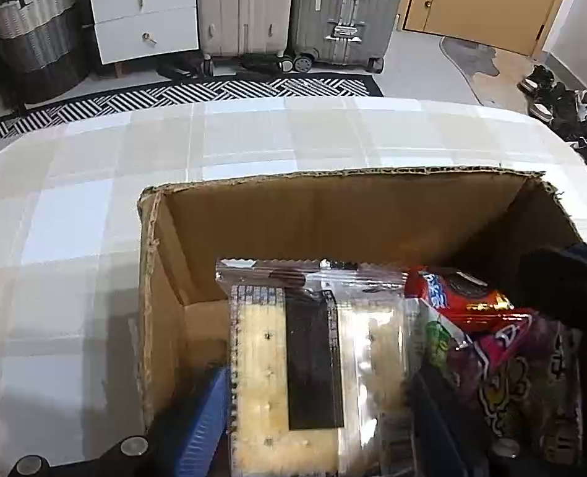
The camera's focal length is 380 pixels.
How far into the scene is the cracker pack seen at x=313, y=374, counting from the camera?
0.110 m
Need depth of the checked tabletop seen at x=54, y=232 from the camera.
0.258 m
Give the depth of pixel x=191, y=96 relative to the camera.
1.239 m
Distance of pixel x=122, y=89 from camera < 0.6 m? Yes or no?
no
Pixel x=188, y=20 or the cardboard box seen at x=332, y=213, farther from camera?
pixel x=188, y=20
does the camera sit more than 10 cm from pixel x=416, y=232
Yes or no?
yes
